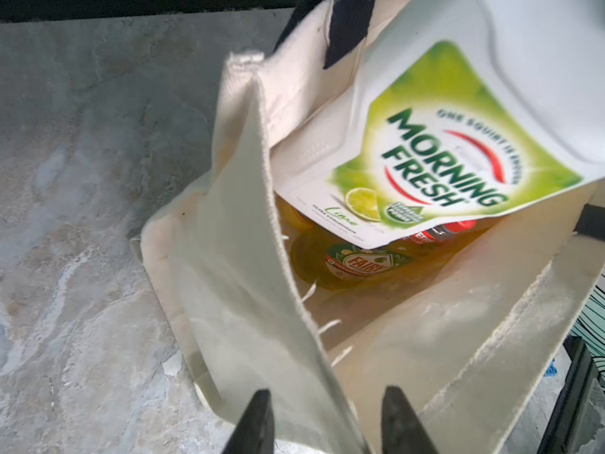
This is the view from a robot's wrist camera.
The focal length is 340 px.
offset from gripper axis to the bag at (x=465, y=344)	Right by 7.2 cm, down by 4.8 cm.
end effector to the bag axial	6.2 cm.
